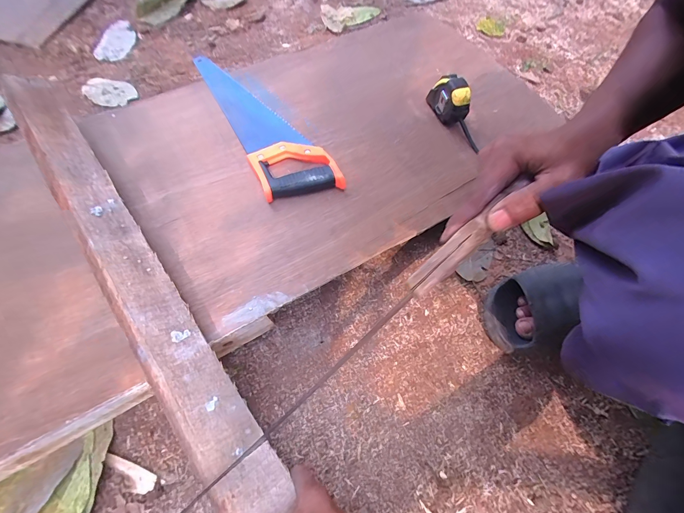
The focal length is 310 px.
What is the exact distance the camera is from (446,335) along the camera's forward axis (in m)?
0.459

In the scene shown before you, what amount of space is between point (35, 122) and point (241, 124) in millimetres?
278

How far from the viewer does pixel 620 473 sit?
1.263ft

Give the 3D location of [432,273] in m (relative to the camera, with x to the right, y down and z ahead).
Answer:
(0.071, 0.013, 0.244)

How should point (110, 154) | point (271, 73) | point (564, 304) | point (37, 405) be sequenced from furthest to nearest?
point (271, 73)
point (110, 154)
point (564, 304)
point (37, 405)

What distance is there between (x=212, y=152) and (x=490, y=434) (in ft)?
1.922

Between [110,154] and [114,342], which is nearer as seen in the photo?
[114,342]

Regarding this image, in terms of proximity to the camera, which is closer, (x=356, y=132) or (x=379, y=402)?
(x=379, y=402)

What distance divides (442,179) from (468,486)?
42.0 cm

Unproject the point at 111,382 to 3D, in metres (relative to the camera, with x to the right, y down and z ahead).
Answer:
(-0.270, 0.148, 0.366)

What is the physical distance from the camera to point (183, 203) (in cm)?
48.0

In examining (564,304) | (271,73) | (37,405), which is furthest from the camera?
(271,73)

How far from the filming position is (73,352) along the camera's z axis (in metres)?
0.383

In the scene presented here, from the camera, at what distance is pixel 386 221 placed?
1.532 ft

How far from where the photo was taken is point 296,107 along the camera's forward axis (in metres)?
0.566

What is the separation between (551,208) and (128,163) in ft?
1.925

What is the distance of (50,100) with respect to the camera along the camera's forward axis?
49.7 cm

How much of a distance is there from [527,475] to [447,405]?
11.7cm

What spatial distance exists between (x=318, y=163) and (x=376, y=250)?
17.7 cm

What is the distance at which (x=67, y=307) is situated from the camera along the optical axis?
16.06 inches

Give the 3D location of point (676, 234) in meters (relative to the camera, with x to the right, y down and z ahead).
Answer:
(0.149, -0.010, 0.139)

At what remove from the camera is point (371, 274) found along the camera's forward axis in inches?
19.93

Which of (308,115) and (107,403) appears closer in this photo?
(107,403)
